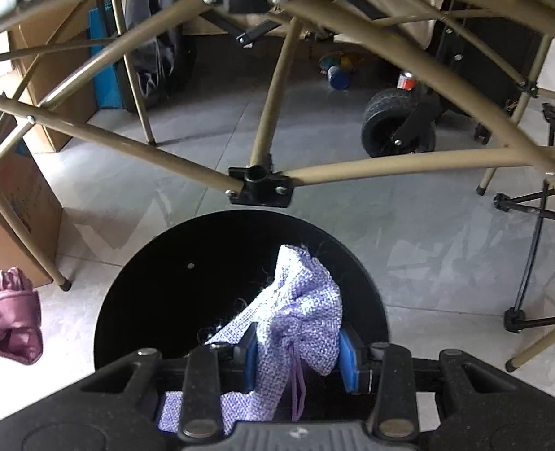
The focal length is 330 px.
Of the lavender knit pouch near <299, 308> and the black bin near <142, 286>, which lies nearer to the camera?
the lavender knit pouch
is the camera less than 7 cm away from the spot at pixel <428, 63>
nope
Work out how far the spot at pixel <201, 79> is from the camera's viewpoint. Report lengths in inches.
41.3 in
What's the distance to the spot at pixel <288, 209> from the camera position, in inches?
25.9 in
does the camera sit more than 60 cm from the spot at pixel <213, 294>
nope
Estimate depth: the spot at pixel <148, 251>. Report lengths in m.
0.268 m
